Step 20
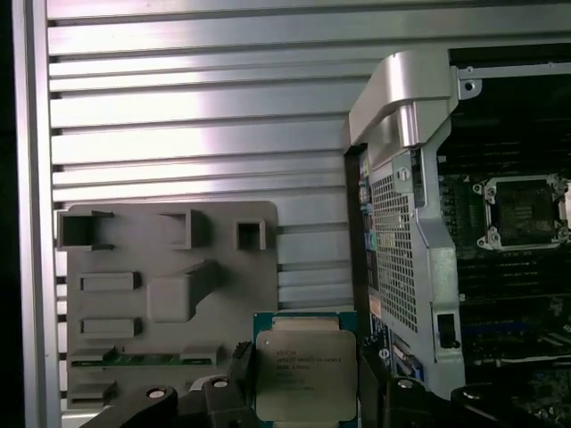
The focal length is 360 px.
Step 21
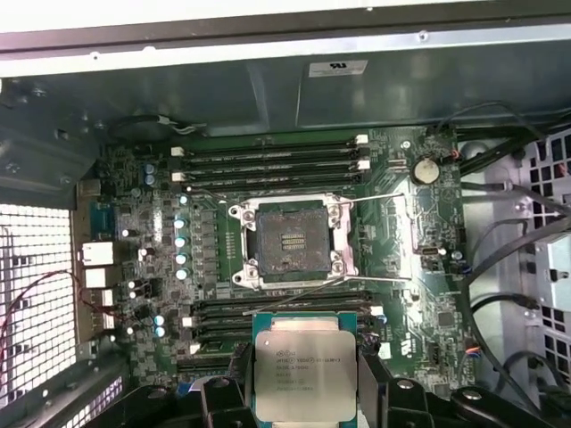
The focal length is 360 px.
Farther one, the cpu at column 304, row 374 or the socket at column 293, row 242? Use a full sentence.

For the cpu at column 304, row 374 versus the socket at column 293, row 242, the deeper object is the socket.

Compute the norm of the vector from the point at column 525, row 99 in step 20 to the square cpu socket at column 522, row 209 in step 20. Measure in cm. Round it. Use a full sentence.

Between the point at column 525, row 99 in step 20 and the square cpu socket at column 522, row 209 in step 20, the distance is 13 cm.

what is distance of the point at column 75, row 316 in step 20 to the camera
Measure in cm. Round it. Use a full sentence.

The point at column 75, row 316 in step 20 appears at a camera distance of 36 cm.

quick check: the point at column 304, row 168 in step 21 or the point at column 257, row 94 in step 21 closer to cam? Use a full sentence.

Of the point at column 257, row 94 in step 21 and the point at column 304, row 168 in step 21, the one nearer the lens is the point at column 257, row 94 in step 21.

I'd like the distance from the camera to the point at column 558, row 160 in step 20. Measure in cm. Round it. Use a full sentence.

The point at column 558, row 160 in step 20 appears at a camera distance of 36 cm.

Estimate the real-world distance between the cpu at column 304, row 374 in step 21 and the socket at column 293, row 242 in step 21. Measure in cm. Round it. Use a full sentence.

The direct distance between the cpu at column 304, row 374 in step 21 and the socket at column 293, row 242 in step 21 works out to 15 cm.

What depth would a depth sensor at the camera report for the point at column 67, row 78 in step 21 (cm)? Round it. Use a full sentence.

Relative to the camera, the point at column 67, row 78 in step 21 sits at a depth of 15 cm.

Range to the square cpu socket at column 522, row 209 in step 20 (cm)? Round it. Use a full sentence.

The camera is separated from the square cpu socket at column 522, row 209 in step 20 by 36 cm.

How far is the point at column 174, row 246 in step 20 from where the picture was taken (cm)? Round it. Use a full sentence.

From where the picture was taken, the point at column 174, row 246 in step 20 is about 33 cm away.

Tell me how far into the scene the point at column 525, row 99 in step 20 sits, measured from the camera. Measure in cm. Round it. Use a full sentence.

Seen from the camera, the point at column 525, row 99 in step 20 lies at a depth of 27 cm.

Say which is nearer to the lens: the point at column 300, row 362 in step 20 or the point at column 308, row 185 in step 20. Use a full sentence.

Comparing the point at column 300, row 362 in step 20 with the point at column 308, row 185 in step 20, the nearer to the camera is the point at column 300, row 362 in step 20.

